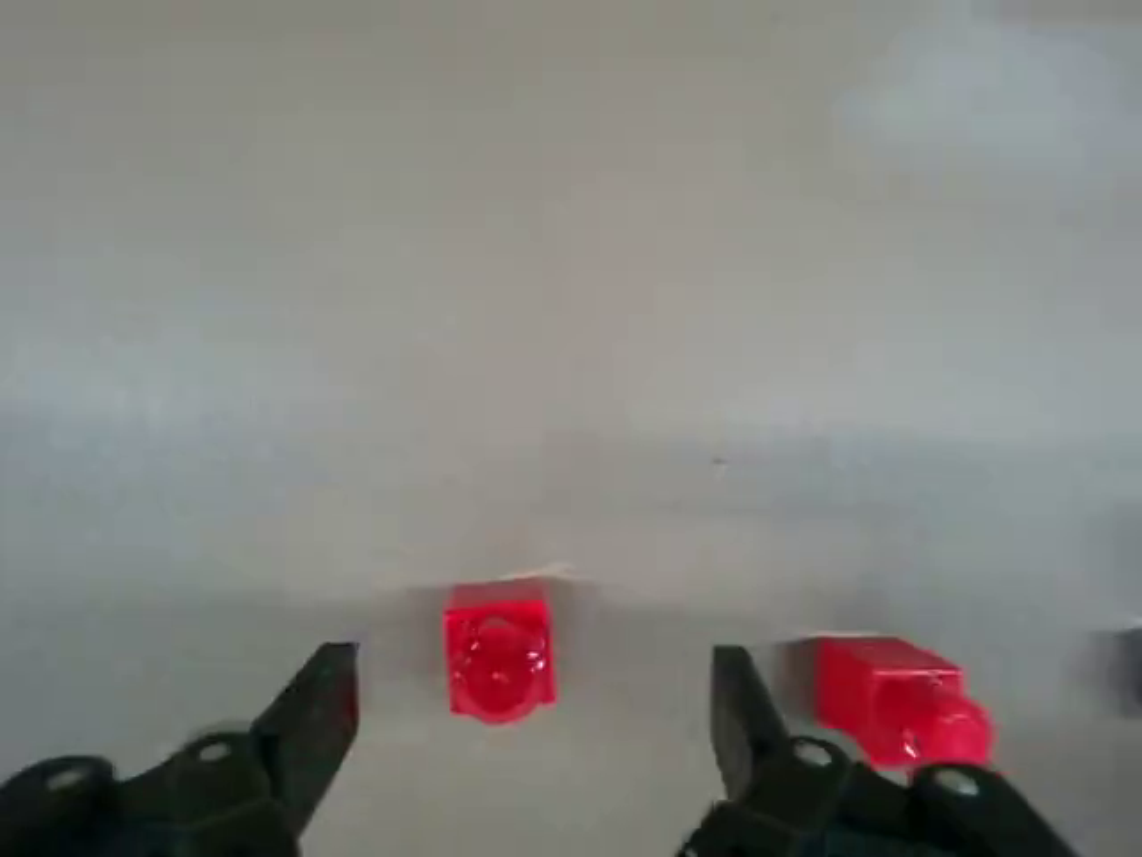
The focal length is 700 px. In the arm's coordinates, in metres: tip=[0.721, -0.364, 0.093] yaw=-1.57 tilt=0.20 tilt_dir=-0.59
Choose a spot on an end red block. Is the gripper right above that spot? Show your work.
End red block: at (502, 659)
Going straight down, the gripper lands at: (530, 616)
Offset right in the picture: about -0.008 m
Offset up in the picture: about -0.010 m
Picture right, in the arm's axes = (cos(yaw), sin(yaw)) = (cos(-1.57), sin(-1.57)) = (0.001, -1.000)
Picture up, in the arm's axes = (-sin(yaw), cos(yaw)) = (1.000, 0.001)
Move = offset right * picture right + offset up * picture up = -0.008 * (0.001, -1.000) + (-0.010) * (1.000, 0.001) = (-0.010, 0.008) m
New position = tip + move = (0.721, -0.364) + (-0.010, 0.008) = (0.711, -0.356) m
Length of the move = sqrt((-0.010)^2 + 0.008^2) = 0.013 m
Lined up (within 0.02 m)? 0.013 < 0.02, so yes
